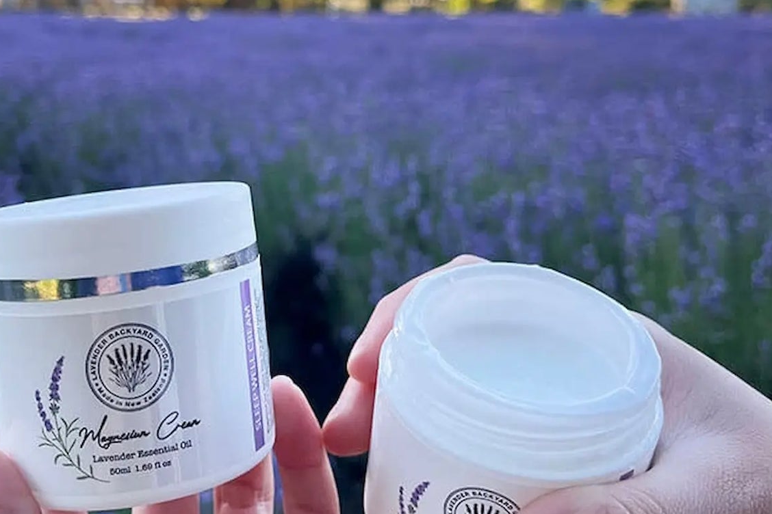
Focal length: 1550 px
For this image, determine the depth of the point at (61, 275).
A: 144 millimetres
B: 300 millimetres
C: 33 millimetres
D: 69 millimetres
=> B
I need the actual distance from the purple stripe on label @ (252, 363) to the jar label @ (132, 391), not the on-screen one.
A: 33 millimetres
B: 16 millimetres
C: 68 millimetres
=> A
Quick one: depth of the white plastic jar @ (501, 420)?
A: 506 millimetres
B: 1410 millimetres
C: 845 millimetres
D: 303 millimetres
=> D
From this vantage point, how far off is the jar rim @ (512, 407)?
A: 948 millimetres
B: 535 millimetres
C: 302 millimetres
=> C
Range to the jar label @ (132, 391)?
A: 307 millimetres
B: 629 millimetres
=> A
